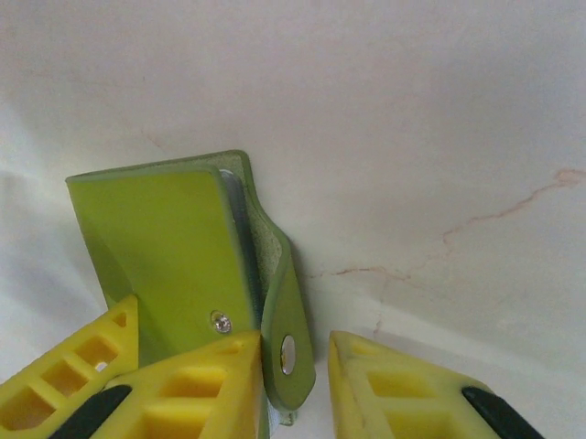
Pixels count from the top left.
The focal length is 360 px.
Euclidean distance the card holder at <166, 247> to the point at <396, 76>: 8.6 cm
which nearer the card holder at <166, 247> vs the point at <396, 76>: the point at <396, 76>
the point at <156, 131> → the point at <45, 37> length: 6.2 cm
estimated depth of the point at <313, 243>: 11.1 cm
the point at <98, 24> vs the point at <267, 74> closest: the point at <267, 74>
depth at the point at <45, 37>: 13.7 cm
